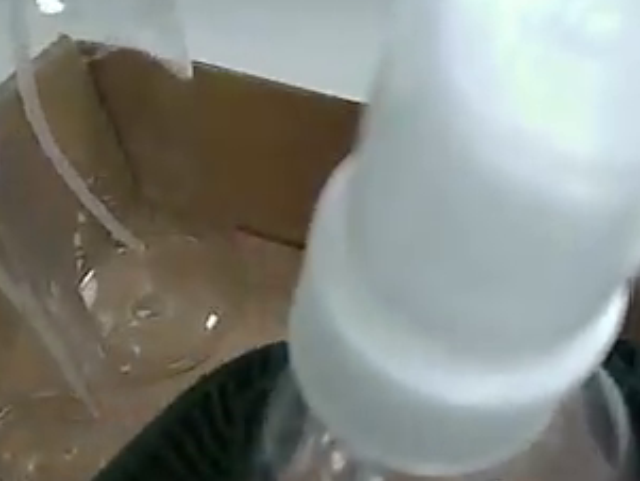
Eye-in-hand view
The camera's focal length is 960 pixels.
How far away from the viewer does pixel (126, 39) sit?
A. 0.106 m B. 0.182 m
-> B. 0.182 m
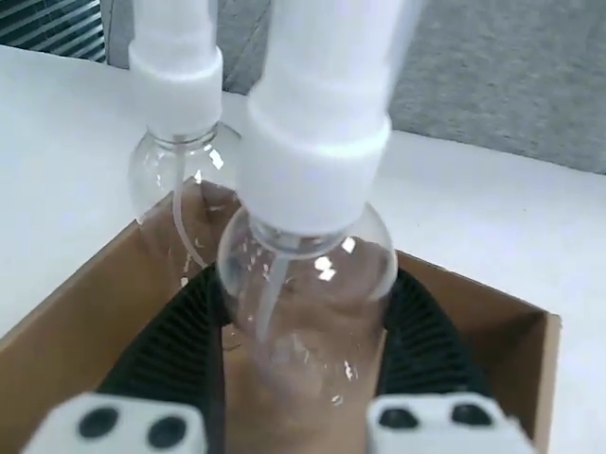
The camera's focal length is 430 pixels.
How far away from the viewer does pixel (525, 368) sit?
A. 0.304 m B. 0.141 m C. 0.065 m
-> B. 0.141 m
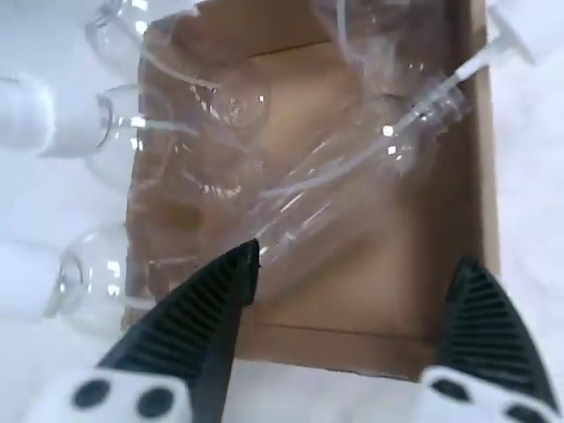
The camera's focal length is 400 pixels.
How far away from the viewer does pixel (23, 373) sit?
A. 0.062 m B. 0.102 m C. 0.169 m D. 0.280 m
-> D. 0.280 m
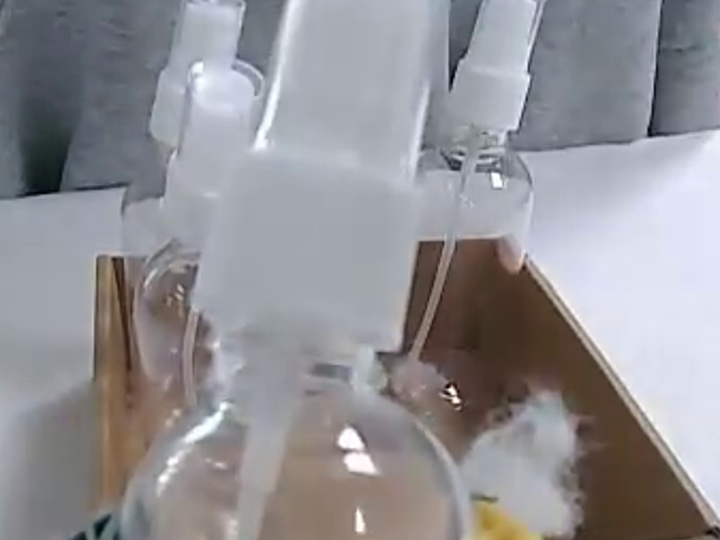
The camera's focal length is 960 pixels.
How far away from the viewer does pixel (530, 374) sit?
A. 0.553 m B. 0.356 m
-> B. 0.356 m
